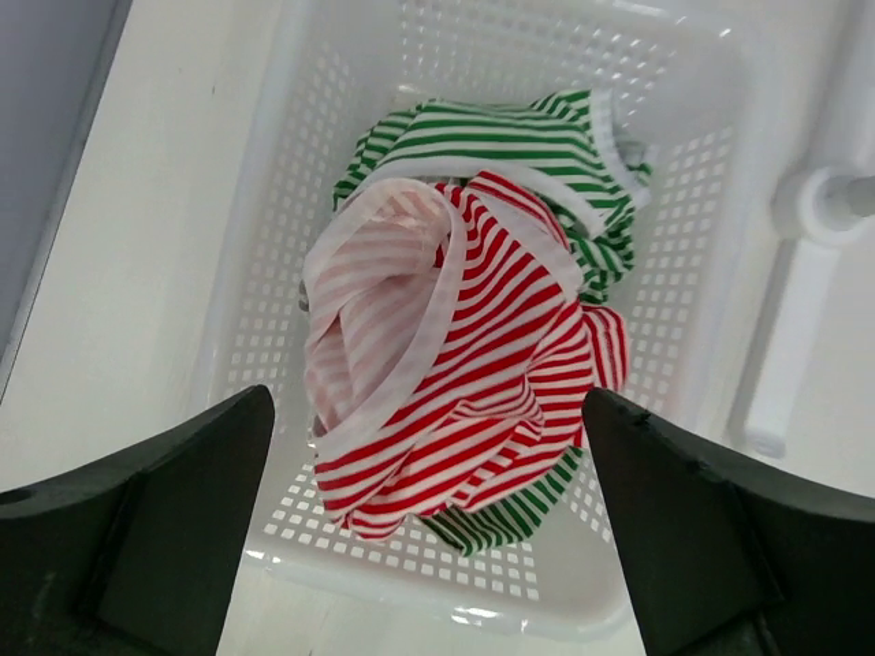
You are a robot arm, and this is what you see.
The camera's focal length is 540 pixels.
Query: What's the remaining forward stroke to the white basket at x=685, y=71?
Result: 0.227 m
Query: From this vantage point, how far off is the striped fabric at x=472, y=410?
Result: 0.226 m
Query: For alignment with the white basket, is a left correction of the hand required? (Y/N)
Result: N
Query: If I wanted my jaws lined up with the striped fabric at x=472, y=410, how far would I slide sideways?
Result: 0.016 m right
